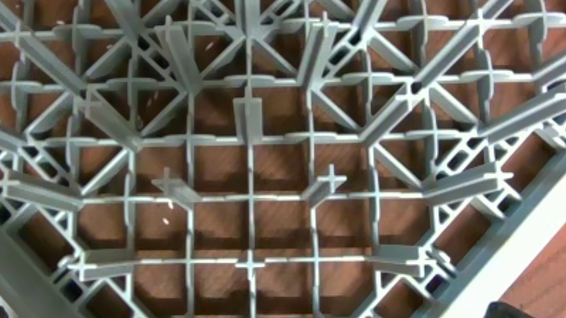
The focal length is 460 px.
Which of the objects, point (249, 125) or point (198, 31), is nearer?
point (249, 125)

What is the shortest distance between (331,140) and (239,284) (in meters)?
0.108

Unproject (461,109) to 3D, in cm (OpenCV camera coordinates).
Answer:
(11.1, -3.1, 29.8)

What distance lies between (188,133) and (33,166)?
0.334 feet

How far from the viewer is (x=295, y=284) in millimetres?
290

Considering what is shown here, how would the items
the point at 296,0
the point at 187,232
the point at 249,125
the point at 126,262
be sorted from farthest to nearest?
the point at 296,0, the point at 187,232, the point at 126,262, the point at 249,125

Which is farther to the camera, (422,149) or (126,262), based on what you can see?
(422,149)

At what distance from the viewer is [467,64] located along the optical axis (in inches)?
12.15

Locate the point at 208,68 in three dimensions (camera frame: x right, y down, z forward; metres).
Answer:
(-0.049, -0.059, 0.297)

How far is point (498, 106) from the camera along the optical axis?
12.29 inches

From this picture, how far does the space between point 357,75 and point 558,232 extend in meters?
0.164

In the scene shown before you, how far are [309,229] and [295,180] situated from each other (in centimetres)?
3.3

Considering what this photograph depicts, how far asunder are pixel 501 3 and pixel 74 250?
11.76 inches

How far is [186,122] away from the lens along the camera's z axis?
0.972 feet

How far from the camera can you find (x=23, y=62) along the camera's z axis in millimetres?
287

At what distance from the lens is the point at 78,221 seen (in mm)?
287

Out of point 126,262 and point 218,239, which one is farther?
point 218,239

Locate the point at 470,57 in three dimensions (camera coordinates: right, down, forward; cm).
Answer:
(12.0, -6.6, 30.9)

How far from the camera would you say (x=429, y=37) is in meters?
0.312

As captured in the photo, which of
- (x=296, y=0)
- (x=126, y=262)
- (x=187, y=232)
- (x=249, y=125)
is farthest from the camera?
(x=296, y=0)

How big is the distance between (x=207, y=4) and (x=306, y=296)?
0.662 ft

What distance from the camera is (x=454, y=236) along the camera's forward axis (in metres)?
0.299

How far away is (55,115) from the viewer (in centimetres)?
28.8
